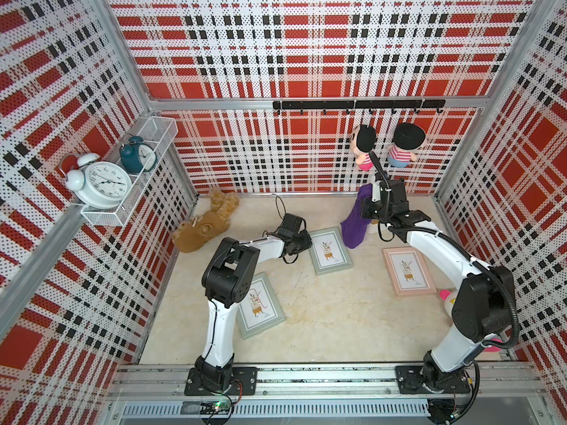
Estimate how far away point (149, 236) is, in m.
0.940
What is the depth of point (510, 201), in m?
0.849
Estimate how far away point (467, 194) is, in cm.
108.1
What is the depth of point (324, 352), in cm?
80.7
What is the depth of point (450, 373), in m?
0.635
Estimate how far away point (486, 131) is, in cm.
96.5
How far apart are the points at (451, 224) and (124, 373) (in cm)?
135.3
